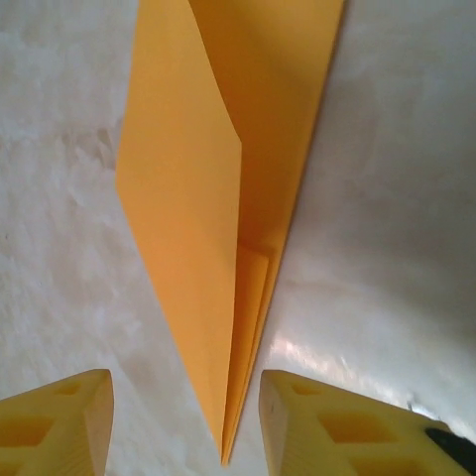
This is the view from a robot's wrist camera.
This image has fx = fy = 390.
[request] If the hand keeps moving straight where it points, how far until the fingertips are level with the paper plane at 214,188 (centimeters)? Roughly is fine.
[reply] 7 centimeters from the fingertips.
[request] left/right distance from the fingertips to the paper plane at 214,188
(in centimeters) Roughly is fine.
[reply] From here, 1 centimeter right.
